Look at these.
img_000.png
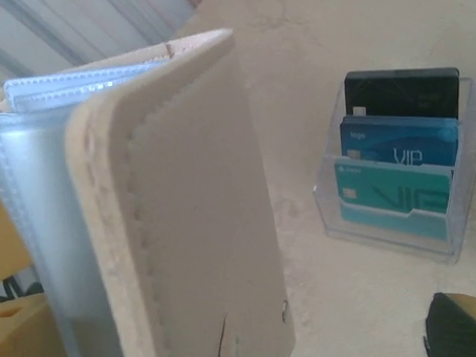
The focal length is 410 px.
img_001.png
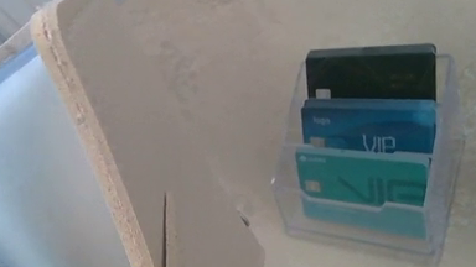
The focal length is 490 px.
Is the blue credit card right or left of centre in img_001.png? Right.
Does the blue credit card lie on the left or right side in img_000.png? Right.
